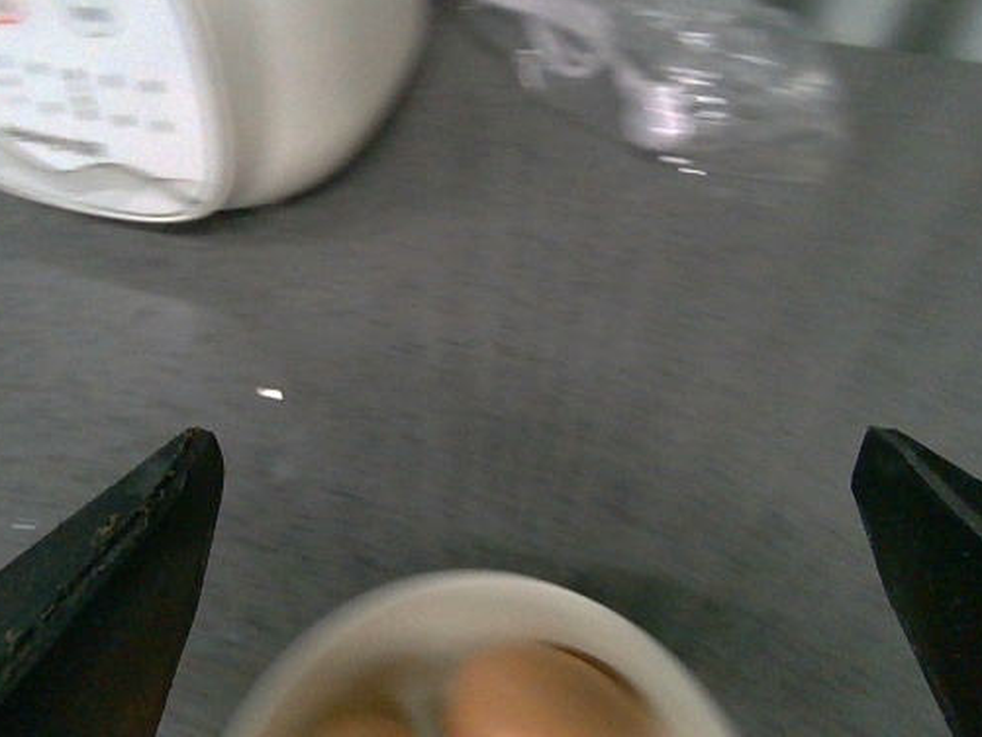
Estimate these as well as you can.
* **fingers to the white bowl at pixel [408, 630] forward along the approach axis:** 2.1 inches
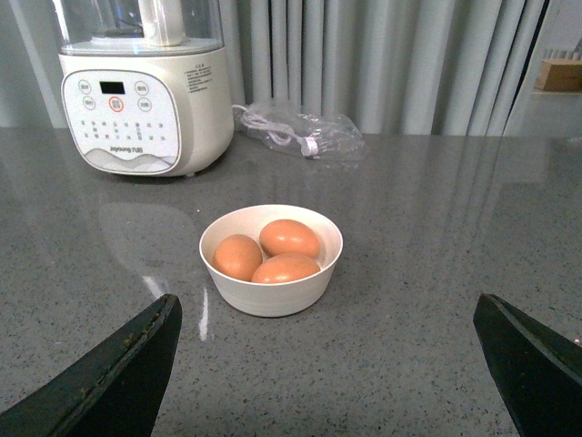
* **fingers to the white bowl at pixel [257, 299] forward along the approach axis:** 5.0 inches
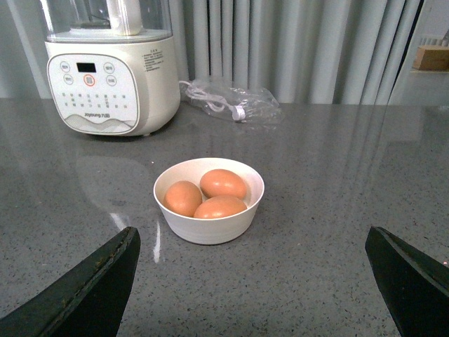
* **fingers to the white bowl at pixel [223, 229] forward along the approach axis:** 5.1 inches
